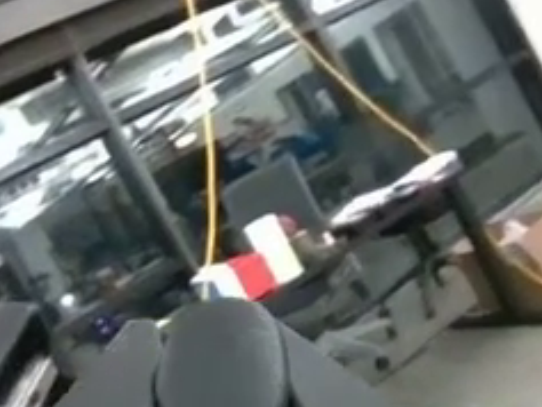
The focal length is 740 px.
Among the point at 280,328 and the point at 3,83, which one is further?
the point at 3,83

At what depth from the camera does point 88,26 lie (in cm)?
353.4

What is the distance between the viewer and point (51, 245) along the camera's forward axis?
3.518 metres

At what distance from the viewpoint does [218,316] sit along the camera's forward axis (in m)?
0.089

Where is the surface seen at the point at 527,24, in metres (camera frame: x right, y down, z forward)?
(1.526, -1.094, 4.876)

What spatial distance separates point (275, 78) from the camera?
13.696 ft

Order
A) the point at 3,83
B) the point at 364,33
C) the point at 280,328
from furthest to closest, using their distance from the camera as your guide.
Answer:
the point at 364,33 > the point at 3,83 > the point at 280,328

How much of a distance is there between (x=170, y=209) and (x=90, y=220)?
0.406m

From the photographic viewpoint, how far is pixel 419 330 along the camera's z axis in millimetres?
4442

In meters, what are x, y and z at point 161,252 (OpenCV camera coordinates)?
(-0.562, 0.249, 3.704)

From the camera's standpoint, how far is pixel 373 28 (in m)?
4.542

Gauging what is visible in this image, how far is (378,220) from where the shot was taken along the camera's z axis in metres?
3.639

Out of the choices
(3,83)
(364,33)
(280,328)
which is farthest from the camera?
(364,33)

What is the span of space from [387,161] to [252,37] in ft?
3.459

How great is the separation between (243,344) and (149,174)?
11.934 feet

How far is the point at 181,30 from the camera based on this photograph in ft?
12.832

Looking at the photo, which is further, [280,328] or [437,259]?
[437,259]

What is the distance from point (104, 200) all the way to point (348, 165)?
1428 millimetres

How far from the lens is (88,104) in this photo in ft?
11.928

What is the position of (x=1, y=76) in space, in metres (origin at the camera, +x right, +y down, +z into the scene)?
(-1.239, -0.588, 3.253)

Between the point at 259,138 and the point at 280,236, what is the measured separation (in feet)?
3.754

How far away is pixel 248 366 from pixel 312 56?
4.286 meters
